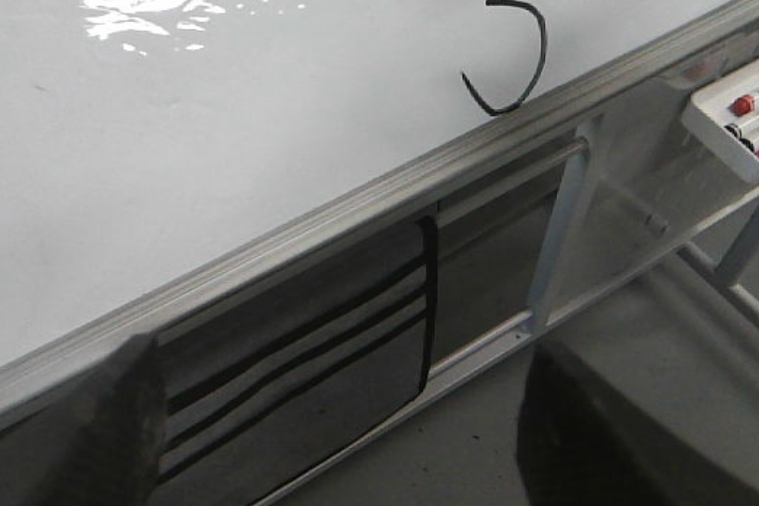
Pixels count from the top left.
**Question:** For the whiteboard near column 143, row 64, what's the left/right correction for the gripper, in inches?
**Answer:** left by 3.3 inches

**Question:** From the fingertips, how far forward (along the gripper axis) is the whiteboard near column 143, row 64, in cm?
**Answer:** 21.3 centimeters

